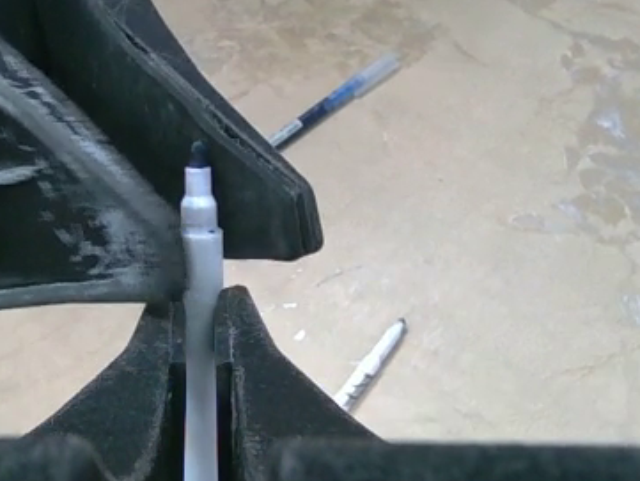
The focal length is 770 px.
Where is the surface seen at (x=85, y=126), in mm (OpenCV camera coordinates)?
(-40, -19, 126)

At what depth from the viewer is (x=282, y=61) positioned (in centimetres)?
59.7

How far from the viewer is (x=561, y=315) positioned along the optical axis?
1.439 ft

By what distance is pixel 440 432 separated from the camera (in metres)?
0.41

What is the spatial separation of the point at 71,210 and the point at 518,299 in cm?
35.8

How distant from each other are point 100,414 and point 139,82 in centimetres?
8.9

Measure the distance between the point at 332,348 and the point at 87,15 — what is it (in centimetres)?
31.7

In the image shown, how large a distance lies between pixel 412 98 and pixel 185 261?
17.57 inches

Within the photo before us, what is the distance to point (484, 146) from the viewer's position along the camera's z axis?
513mm

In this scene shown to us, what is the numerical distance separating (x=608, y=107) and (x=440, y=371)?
21.0 cm

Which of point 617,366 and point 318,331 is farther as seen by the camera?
point 318,331

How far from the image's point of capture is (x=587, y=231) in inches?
18.29

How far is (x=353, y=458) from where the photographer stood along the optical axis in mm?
35

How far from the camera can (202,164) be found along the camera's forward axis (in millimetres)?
141

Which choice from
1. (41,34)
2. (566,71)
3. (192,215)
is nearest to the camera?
(192,215)

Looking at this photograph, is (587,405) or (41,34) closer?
(41,34)

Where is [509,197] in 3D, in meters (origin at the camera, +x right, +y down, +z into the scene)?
(0.113, -0.026, 0.487)

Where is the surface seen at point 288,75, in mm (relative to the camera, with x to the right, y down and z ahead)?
(-26, -126, 586)

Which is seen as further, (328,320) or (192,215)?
(328,320)

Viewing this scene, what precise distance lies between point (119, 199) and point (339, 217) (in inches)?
15.20

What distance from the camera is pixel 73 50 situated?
16.6 centimetres

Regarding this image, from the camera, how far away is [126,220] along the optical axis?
0.12 metres

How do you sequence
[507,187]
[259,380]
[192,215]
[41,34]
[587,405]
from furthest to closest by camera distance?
1. [507,187]
2. [587,405]
3. [41,34]
4. [192,215]
5. [259,380]
